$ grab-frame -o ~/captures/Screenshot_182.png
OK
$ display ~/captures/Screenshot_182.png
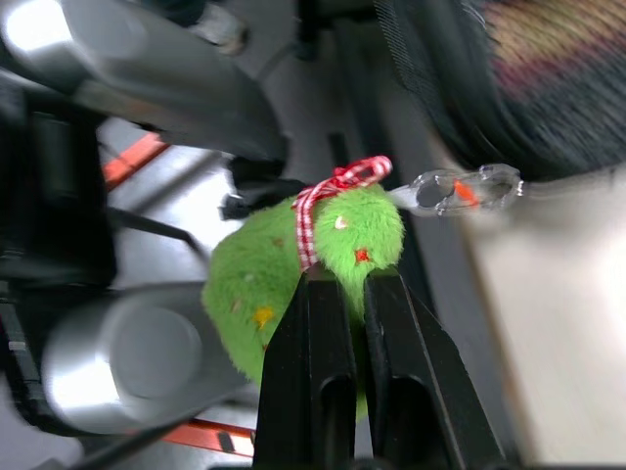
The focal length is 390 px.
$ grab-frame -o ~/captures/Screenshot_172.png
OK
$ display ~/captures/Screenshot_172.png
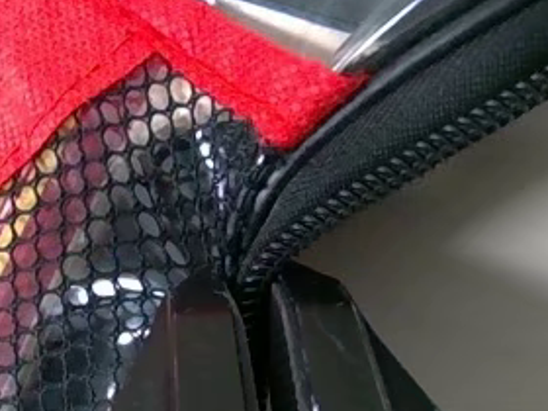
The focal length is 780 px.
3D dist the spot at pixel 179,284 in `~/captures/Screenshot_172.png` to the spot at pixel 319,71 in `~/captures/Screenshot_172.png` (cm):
3.0
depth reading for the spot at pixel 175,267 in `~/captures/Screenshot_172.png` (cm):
9.7
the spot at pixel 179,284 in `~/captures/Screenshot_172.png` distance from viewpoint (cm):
9.0
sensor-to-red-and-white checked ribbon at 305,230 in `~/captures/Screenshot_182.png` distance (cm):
10.3
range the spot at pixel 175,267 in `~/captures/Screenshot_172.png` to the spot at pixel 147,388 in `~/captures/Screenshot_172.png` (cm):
2.8
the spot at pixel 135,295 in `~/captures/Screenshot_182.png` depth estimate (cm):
26.3
